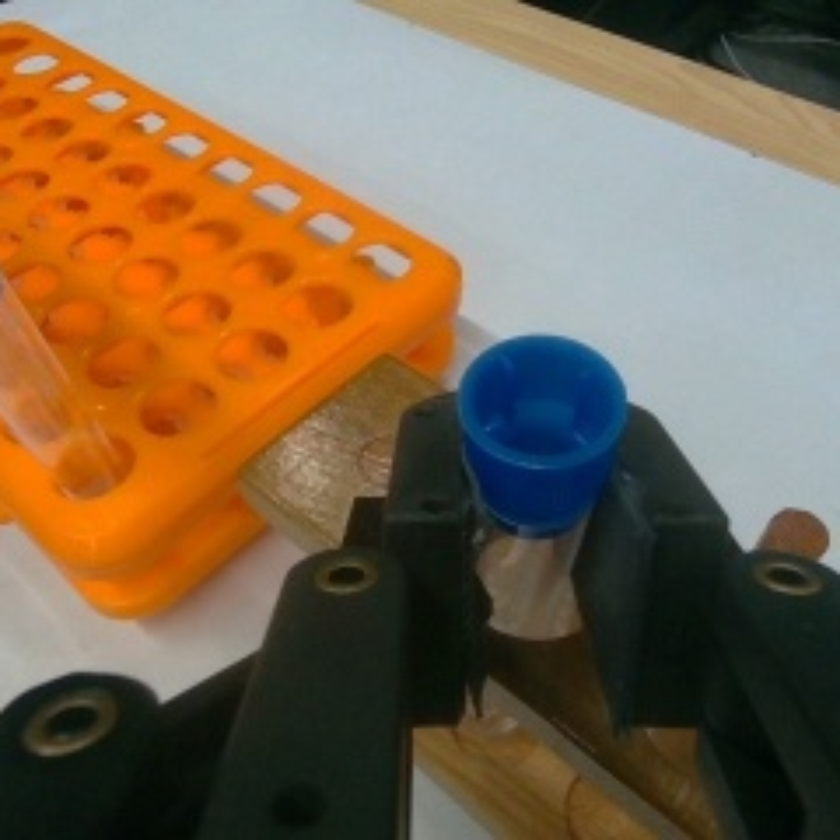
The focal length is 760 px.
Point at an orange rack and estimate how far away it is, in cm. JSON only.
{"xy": [218, 285], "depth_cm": 20.2}
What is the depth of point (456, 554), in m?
0.074
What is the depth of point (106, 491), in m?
0.162
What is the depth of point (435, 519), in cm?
7.4
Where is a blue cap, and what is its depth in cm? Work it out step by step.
Pixel: (544, 397)
Endpoints: (542, 337), (542, 533)
Apparent size = 533 − 337 = 196 px
Physical size ≈ 2.2 cm
Depth = focal length × physical size ÷ apparent size = 760 × 2.2 ÷ 196 = 8.5 cm
